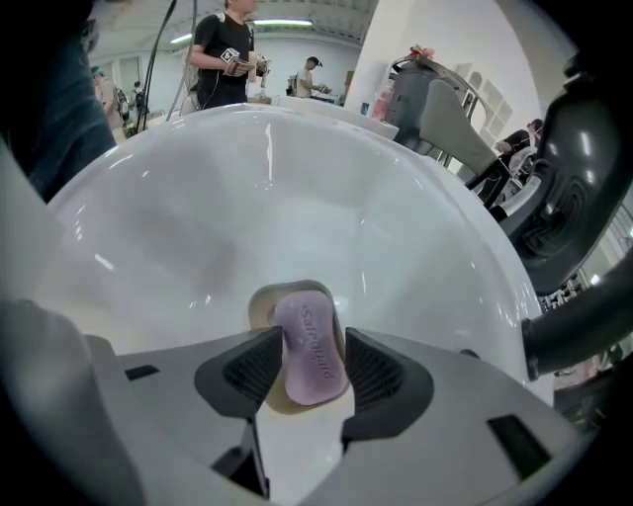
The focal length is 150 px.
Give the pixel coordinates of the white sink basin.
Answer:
(266, 178)

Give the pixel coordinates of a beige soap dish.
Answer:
(264, 301)

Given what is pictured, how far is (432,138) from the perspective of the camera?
41.5 cm

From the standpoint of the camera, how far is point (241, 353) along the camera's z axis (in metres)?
0.067

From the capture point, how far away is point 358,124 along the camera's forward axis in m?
0.439

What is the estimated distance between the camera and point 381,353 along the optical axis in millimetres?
67

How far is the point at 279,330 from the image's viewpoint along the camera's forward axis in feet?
0.326
